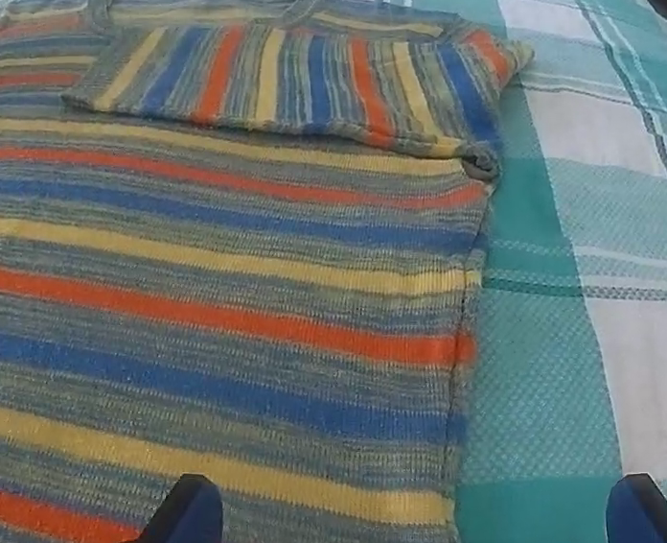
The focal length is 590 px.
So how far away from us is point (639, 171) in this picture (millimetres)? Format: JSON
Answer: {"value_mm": 276}
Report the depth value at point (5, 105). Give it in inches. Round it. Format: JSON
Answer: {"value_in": 11}
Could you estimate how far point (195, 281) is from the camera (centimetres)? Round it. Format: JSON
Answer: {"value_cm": 20}
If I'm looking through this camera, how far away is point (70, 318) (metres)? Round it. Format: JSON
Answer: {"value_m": 0.19}
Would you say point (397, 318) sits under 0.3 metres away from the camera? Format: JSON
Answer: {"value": true}
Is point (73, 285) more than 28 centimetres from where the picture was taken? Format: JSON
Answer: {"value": false}
